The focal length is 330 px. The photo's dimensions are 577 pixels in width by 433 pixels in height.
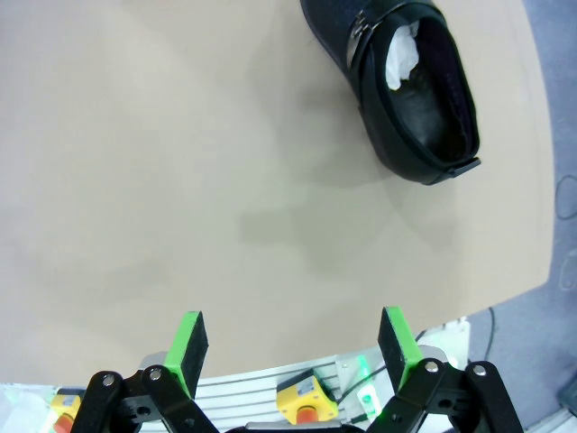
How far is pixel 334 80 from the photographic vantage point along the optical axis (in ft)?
0.878

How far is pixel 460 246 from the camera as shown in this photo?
0.314m

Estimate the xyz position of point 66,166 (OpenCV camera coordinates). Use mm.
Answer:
(-224, -57, 274)

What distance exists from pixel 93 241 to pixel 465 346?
58.4 cm

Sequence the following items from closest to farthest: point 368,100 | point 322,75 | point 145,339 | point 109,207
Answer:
point 368,100 < point 322,75 < point 109,207 < point 145,339

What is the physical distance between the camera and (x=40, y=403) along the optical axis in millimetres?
496

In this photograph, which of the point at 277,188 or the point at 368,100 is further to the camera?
the point at 277,188

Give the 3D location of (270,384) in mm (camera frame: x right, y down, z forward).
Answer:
(-30, 273, 507)

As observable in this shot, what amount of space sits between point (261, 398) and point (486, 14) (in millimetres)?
641

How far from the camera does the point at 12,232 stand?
0.945 feet

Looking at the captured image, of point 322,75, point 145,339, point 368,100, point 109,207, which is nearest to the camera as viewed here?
point 368,100

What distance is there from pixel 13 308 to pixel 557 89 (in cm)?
200.9

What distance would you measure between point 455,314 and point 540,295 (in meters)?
1.606

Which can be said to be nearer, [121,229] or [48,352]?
[121,229]

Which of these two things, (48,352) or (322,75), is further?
(48,352)

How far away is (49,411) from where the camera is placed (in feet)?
1.635

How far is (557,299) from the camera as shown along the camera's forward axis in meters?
1.403

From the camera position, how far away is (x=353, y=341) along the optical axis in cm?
33.8

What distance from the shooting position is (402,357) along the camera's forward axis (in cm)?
9.7

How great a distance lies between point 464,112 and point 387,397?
42.7cm

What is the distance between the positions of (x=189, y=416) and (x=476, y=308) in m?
0.367

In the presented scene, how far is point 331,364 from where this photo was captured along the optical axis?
49.7 cm

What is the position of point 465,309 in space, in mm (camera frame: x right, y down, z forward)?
(207, 102, 336)
